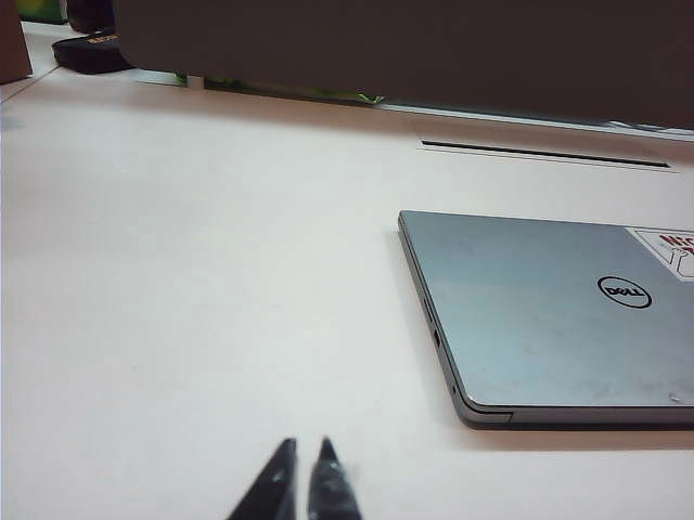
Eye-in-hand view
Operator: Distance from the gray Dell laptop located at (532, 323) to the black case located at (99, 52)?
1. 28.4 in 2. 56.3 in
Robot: 1.
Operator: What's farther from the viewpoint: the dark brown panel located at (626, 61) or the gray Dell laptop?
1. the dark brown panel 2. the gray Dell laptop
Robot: 1.
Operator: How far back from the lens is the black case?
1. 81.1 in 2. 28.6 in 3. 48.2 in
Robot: 2.
